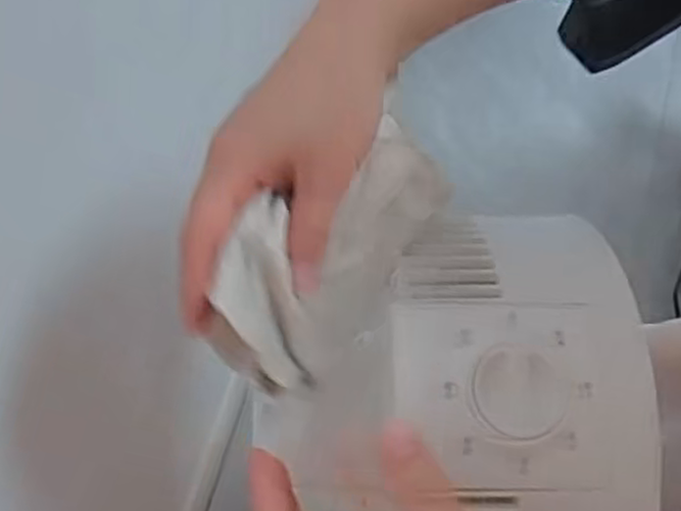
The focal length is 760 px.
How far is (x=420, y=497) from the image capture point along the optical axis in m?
0.267

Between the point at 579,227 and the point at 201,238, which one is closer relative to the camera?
the point at 201,238

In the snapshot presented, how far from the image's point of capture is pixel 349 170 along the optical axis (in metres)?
0.332

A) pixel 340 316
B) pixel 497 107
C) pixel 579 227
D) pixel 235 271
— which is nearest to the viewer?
pixel 235 271

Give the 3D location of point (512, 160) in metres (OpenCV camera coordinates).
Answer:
(0.321, -0.177, 1.424)

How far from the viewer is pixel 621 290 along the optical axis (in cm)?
36.6

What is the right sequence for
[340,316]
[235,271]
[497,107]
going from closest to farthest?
[235,271]
[340,316]
[497,107]

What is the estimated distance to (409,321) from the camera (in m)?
0.347

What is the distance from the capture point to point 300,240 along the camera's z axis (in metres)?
0.331

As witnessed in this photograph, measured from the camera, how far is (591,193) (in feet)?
4.742

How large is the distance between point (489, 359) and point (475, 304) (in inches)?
1.11

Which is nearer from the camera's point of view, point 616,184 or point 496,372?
point 496,372

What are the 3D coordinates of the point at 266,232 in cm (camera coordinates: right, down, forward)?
(-3.2, -1.0, 32.5)

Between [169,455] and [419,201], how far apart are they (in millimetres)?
902

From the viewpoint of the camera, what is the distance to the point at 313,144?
1.081ft

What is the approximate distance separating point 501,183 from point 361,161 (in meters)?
1.155

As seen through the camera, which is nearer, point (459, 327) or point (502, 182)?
point (459, 327)

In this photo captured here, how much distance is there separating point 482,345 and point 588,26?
0.472 feet

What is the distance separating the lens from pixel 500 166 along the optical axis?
143.5 cm

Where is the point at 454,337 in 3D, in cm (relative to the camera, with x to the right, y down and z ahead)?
(5.2, 3.7, 34.3)

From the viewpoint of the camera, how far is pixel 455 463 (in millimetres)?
329

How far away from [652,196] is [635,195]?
3.1 centimetres

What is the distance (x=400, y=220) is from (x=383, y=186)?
2.2 cm
